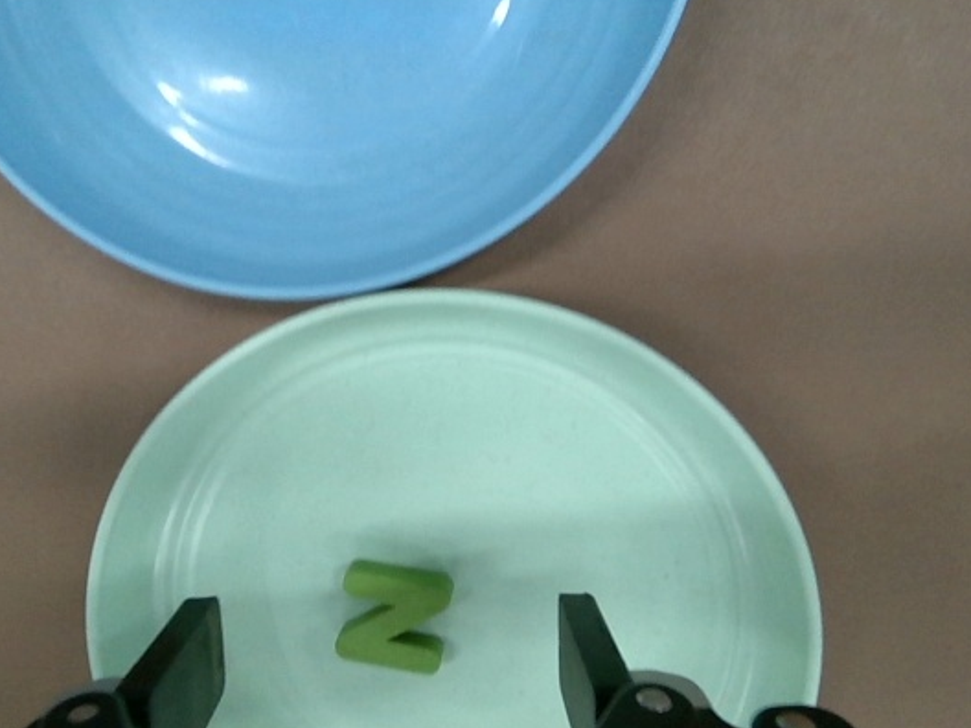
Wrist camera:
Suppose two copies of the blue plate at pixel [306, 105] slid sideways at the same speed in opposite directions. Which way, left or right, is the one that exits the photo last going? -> Right.
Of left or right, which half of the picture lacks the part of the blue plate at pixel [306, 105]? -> Right.
